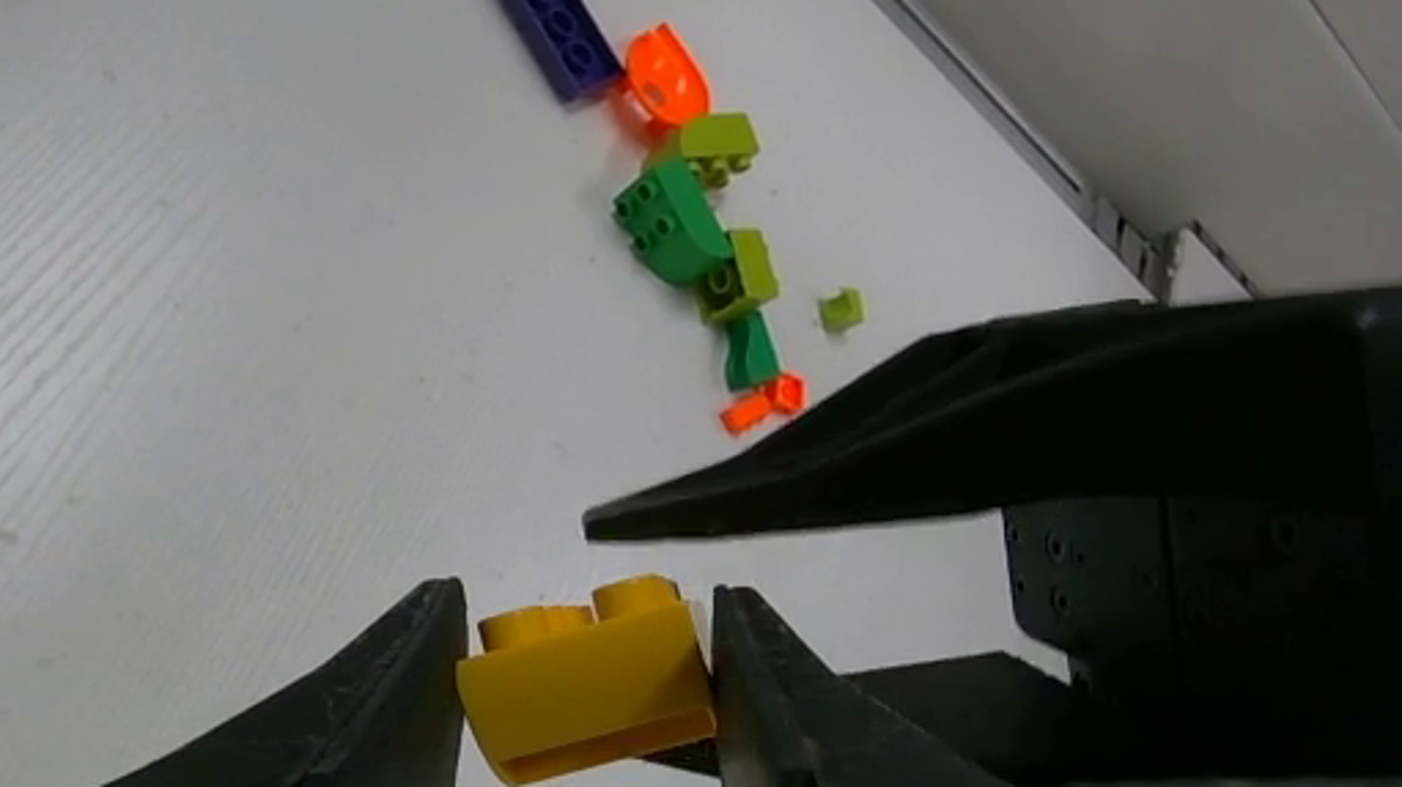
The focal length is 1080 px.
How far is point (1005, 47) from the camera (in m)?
0.693
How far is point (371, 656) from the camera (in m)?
0.113
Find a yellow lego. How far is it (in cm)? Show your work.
Location: (574, 686)
Edge pixels: (466, 710), (698, 651)
Size in pixels = √((698 − 466)² + (710 − 651)²) = 239 px
Real size ≈ 3.0 cm
Depth = focal length × real size / size in pixels = 1080 × 3.0 / 239 = 13.6 cm
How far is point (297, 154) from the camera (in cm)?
38.5
